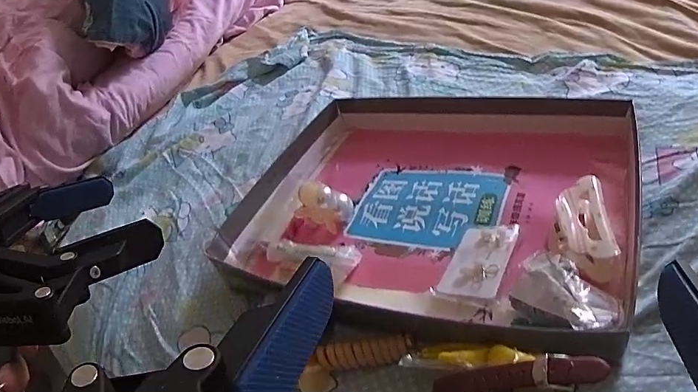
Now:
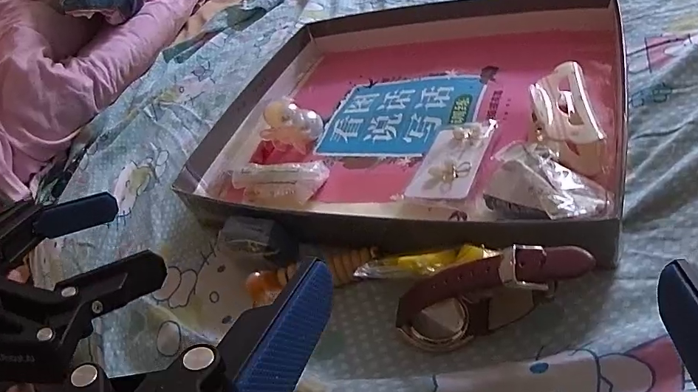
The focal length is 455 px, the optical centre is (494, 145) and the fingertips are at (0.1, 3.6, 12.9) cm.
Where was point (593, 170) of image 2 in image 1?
[605, 278]
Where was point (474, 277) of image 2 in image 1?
[510, 377]
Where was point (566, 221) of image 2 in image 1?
[587, 332]
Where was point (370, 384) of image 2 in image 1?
out of view
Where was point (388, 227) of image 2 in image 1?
[422, 320]
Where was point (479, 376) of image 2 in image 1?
out of view
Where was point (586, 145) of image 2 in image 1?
[603, 259]
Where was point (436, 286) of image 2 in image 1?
[474, 380]
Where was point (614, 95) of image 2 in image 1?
[628, 211]
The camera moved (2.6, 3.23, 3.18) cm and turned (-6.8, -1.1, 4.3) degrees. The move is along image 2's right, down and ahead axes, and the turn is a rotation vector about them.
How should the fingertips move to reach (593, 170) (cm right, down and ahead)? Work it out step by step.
Same point in image 1: (605, 278)
Lens distortion: too large to triangulate
Depth ≈ 22.8 cm
Right of the camera = (x − centre x) × depth ÷ focal length = (593 − 494) × 22.8 ÷ 455 = 5.0 cm
Down from the camera = (y − centre y) × depth ÷ focal length = (170 − 145) × 22.8 ÷ 455 = 1.3 cm
Offset = (right, down, depth) − fingertips = (5.0, 1.3, 22.8) − (0.1, 3.6, 12.9) = (4.9, -2.3, 9.9) cm
If I closed now, would that point be between the fingertips? no
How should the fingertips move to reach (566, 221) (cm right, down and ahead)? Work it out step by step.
Same point in image 1: (587, 332)
Lens distortion: too large to triangulate
Depth ≈ 19.0 cm
Right of the camera = (x − centre x) × depth ÷ focal length = (566 − 494) × 19.0 ÷ 455 = 3.0 cm
Down from the camera = (y − centre y) × depth ÷ focal length = (221 − 145) × 19.0 ÷ 455 = 3.2 cm
Offset = (right, down, depth) − fingertips = (3.0, 3.2, 19.0) − (0.1, 3.6, 12.9) = (2.9, -0.4, 6.1) cm
If I closed now, would that point be between the fingertips? no
